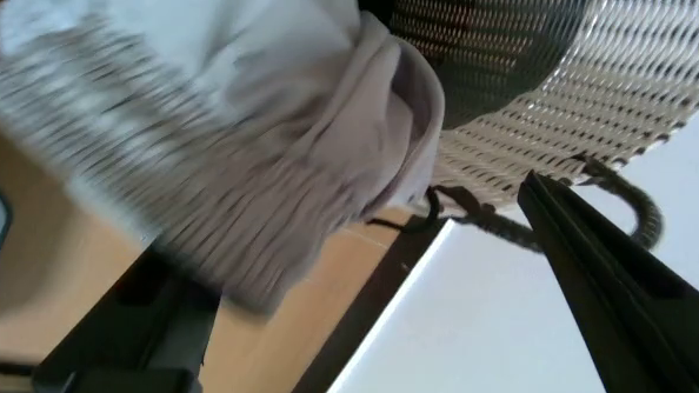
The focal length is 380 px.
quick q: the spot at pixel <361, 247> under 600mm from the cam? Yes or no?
No.
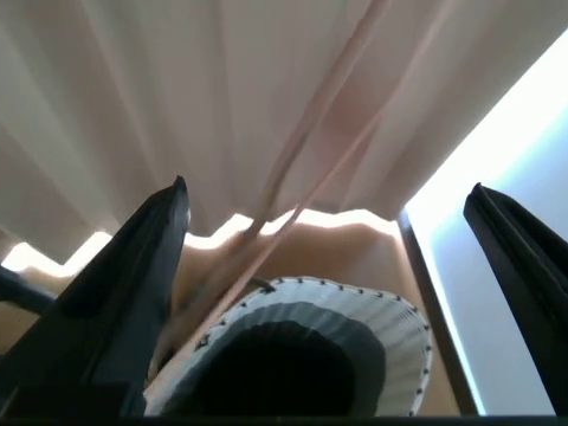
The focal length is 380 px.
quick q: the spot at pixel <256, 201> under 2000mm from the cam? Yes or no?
Yes.
